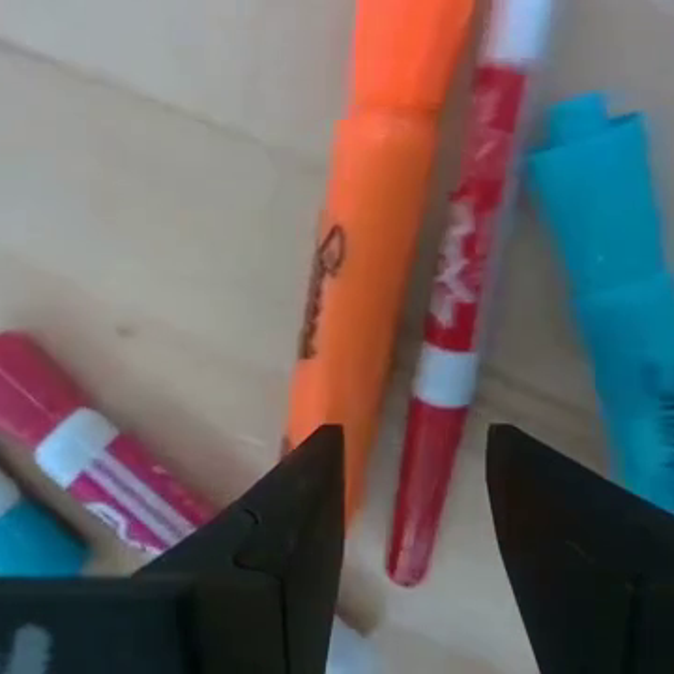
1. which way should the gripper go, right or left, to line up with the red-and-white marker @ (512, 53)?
Right.
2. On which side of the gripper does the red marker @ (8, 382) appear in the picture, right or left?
Left.
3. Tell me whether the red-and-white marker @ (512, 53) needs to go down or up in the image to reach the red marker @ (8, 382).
Down.
